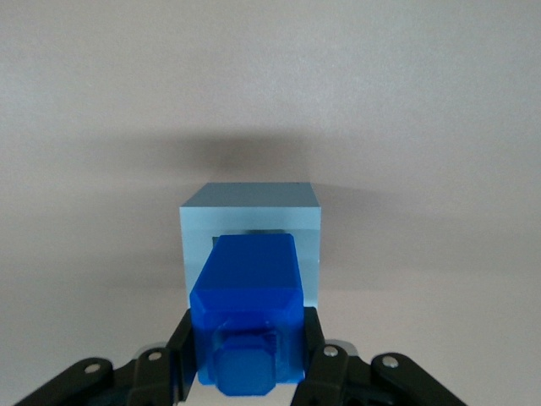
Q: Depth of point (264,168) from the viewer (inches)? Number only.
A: 10.9
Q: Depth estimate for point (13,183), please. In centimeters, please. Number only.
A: 28.3
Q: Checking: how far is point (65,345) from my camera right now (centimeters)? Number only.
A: 32.2
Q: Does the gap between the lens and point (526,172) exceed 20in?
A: No
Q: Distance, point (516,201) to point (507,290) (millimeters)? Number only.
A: 86
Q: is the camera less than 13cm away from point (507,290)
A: No
